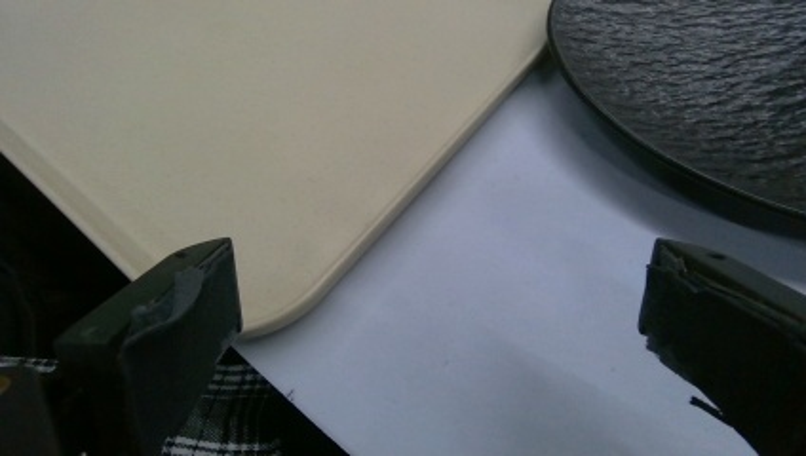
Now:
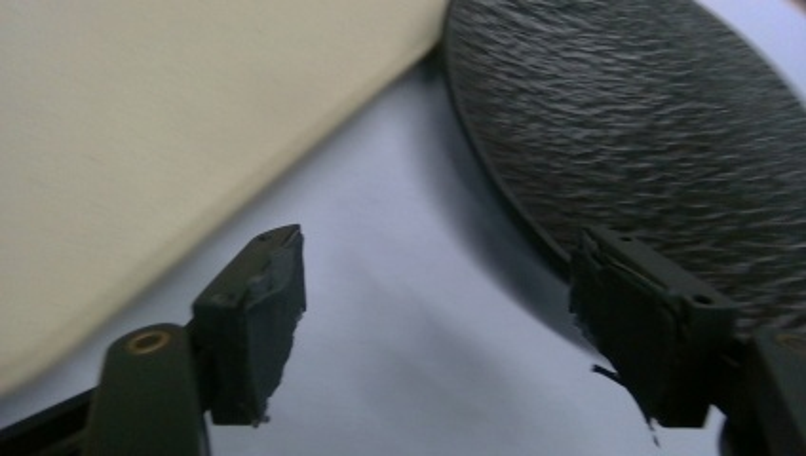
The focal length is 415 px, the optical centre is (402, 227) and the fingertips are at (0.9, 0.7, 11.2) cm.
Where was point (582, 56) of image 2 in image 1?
[696, 21]
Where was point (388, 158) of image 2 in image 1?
[524, 144]
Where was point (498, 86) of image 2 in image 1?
[611, 64]
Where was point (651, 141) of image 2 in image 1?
[799, 75]
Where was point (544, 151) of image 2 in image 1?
[671, 106]
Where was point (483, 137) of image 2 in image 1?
[605, 102]
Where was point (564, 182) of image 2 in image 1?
[700, 127]
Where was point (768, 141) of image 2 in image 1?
out of view
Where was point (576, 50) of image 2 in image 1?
[688, 18]
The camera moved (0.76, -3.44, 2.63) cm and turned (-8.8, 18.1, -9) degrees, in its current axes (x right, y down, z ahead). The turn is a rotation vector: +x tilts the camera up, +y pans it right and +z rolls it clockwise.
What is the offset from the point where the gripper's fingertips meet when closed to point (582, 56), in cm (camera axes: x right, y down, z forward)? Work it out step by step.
In image 1: (696, 21)
Lens distortion: small
Without the rotation = (696, 21) rotated by (8.8, -18.1, 9) degrees = (574, 14)
Disparity in y = 14 - 56 = -42 px
Pixels from centre = 14 - 227 = -213 px
Depth = (focal length * move down - pixels from centre * move ahead) / disparity = (415 * (-3.44) - (-213) * 2.63) / (-42) = (-1427.6 - (-560.19)) / (-42) = -867.41 / (-42) = 20.7 cm
Right of the camera = (x - centre x) * depth / focal length = (582 - 402) * 20.7 / 415 = 9.0 cm
Down from the camera = (y - centre y) * depth / focal length = (56 - 227) * 20.7 / 415 = -8.5 cm
Offset = (right, down, depth) - fingertips = (9.0, -8.5, 20.7) - (0.9, 0.7, 11.2) = (8.1, -9.2, 9.5) cm
Between the fingers? no
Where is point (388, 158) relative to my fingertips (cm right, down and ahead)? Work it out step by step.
In image 1: (524, 144)
Lens distortion: small
Without the rotation = (524, 144) rotated by (8.8, -18.1, 9) degrees = (408, 91)
Disparity in y = 91 - 158 = -67 px
Pixels from centre = 91 - 227 = -136 px
Depth = (focal length * move down - pixels from centre * move ahead) / disparity = (415 * (-3.44) - (-136) * 2.63) / (-67) = (-1427.6 - (-357.68)) / (-67) = -1069.92 / (-67) = 16.0 cm
Right of the camera = (x - centre x) * depth / focal length = (388 - 402) * 16.0 / 415 = -0.5 cm
Down from the camera = (y - centre y) * depth / focal length = (158 - 227) * 16.0 / 415 = -2.7 cm
Offset = (right, down, depth) - fingertips = (-0.5, -2.7, 16.0) - (0.9, 0.7, 11.2) = (-1.4, -3.4, 4.8) cm
Between the fingers? no
